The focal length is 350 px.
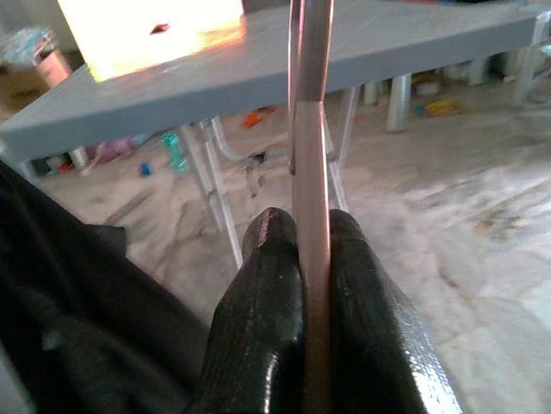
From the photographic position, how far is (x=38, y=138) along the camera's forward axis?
44.2 centimetres

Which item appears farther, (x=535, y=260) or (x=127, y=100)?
(x=535, y=260)

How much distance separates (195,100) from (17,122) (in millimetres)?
227

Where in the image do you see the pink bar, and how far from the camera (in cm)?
[310, 172], 7.5 cm

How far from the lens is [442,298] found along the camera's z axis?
964 millimetres

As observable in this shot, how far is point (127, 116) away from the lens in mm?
451

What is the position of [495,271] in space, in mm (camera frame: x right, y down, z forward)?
(642, 199, 1012)

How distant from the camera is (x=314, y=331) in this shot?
2.49 inches

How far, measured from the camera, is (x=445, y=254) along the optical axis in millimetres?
1092

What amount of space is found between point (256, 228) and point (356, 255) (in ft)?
0.083

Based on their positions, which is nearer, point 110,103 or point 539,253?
point 110,103

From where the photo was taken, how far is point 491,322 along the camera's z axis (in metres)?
0.891

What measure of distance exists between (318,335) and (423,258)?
1136 mm

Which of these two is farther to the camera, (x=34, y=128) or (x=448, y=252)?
(x=448, y=252)

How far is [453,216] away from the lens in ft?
4.038

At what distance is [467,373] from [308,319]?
0.943 metres

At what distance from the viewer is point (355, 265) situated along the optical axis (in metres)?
0.065

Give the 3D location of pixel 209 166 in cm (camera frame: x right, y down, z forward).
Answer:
(-16.8, -9.4, 90.1)
